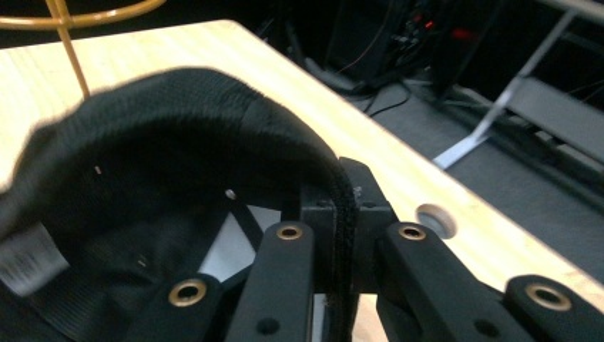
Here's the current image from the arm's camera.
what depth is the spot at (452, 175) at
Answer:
55.5 inches
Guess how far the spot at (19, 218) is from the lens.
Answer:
3.8 inches
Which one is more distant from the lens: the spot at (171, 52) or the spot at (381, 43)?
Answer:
The spot at (381, 43)
